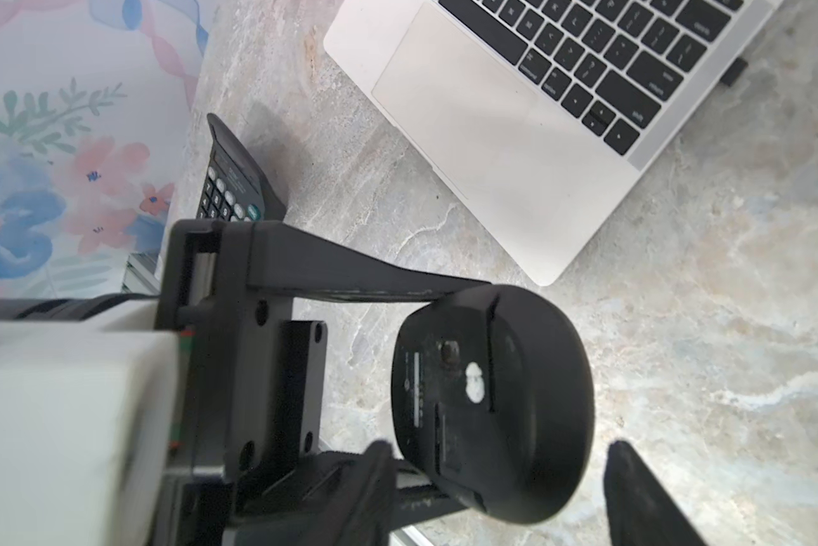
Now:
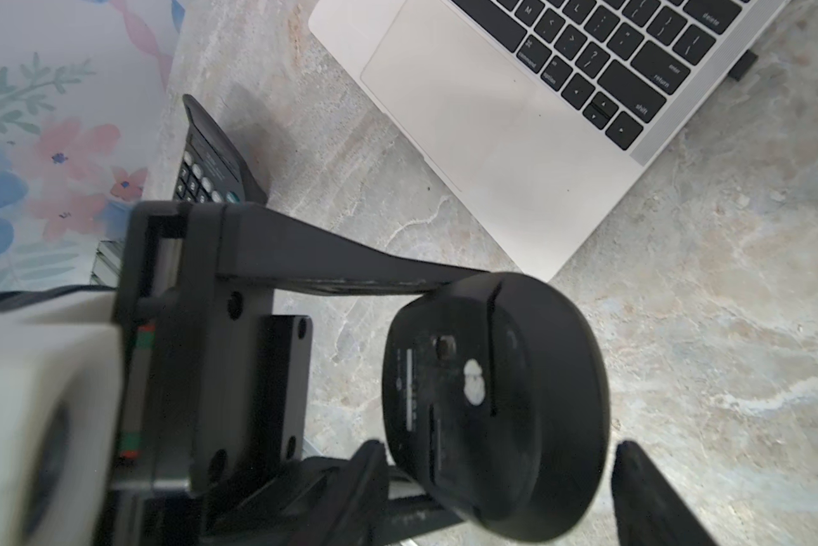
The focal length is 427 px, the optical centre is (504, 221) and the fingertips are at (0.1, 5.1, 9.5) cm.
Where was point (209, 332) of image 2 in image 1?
[240, 338]
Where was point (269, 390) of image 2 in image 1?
[285, 383]
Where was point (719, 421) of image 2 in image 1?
[719, 417]
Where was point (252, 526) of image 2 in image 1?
[277, 509]
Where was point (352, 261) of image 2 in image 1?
[366, 273]
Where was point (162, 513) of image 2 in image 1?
[198, 497]
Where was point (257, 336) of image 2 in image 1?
[279, 340]
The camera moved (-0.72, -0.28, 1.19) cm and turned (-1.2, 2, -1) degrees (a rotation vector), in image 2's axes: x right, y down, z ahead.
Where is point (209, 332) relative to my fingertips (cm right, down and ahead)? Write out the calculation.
In image 1: (240, 338)
Lens distortion: small
Corrected for the turn = (240, 338) rotated by (1.2, -2, 1) degrees = (218, 326)
Parallax in x = 218 - 209 = 9 px, too small to triangulate
Estimated depth ≈ 11.2 cm
Right of the camera ≈ -7.7 cm
Down from the camera ≈ 2.7 cm
From the fingertips = (right, down, depth) - fingertips = (-7.7, 2.7, 11.2) - (0.1, 5.1, 9.5) = (-7.8, -2.4, 1.7) cm
Would closing now pinch that exact spot? no
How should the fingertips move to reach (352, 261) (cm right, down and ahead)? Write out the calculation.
In image 1: (366, 273)
Lens distortion: small, but non-square pixels can throw off triangulation
Estimated depth ≈ 12.7 cm
Right of the camera = (x - centre x) · depth / focal length = (352 - 504) · 12.7 / 427 = -4.5 cm
Down from the camera = (y - centre y) · depth / focal length = (261 - 221) · 12.7 / 427 = 1.2 cm
From the fingertips = (right, down, depth) - fingertips = (-4.5, 1.2, 12.7) - (0.1, 5.1, 9.5) = (-4.6, -3.9, 3.2) cm
Would closing now pinch that exact spot? no
